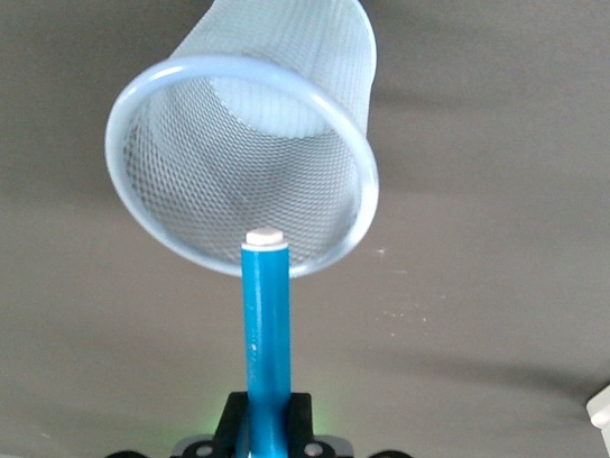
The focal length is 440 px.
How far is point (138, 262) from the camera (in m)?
0.342
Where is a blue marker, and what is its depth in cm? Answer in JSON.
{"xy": [265, 252], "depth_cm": 13.5}
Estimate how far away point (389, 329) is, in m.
0.365
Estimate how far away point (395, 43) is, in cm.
19.4
